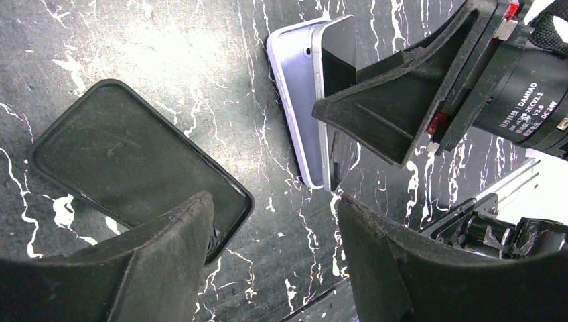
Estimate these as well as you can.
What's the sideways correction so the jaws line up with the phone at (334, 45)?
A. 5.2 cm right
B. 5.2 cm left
A.
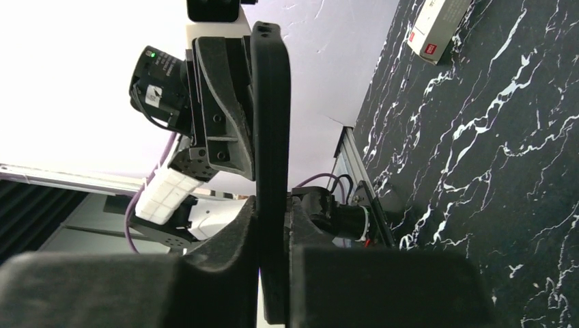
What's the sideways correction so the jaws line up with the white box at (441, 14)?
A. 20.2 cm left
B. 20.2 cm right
B.
